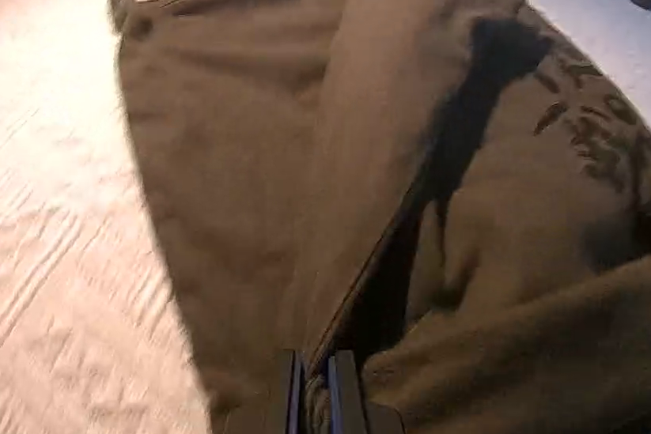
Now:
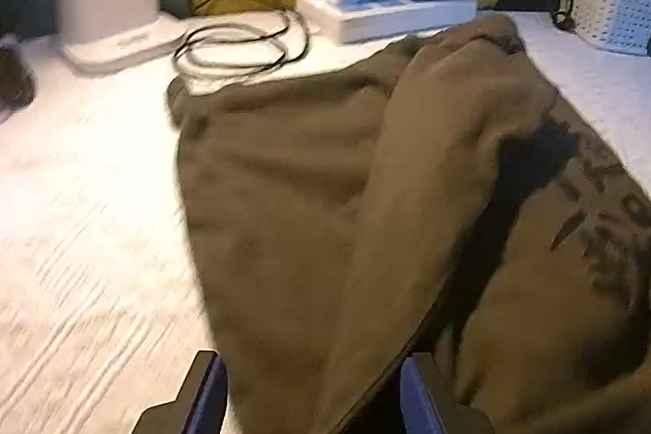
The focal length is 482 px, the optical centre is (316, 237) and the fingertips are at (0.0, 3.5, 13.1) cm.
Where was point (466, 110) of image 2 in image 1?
out of view
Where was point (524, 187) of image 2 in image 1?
[501, 73]
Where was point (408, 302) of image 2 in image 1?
[384, 173]
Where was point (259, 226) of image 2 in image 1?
[207, 115]
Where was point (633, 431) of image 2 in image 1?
out of view
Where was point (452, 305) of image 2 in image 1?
[435, 180]
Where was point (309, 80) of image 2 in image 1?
out of view
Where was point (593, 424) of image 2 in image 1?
[610, 301]
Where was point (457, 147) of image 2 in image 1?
[426, 29]
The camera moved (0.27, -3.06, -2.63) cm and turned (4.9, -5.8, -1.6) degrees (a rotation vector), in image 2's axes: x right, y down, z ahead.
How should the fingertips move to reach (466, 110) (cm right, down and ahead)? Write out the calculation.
Same point in image 1: out of view, so can't triangulate
Depth ≈ 22.7 cm
Right of the camera ≈ 7.5 cm
Down from the camera ≈ -6.3 cm
From the fingertips = (right, down, depth) − fingertips = (7.5, -6.3, 22.7) − (0.0, 3.5, 13.1) = (7.5, -9.8, 9.6) cm
Would closing now pinch that exact spot? no
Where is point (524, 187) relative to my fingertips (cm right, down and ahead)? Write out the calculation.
Same point in image 1: (501, 73)
Lens distortion: too large to triangulate
Depth ≈ 23.1 cm
Right of the camera ≈ 10.7 cm
Down from the camera ≈ -2.6 cm
From the fingertips = (right, down, depth) − fingertips = (10.7, -2.6, 23.1) − (0.0, 3.5, 13.1) = (10.7, -6.1, 10.0) cm
Would closing now pinch that exact spot? no
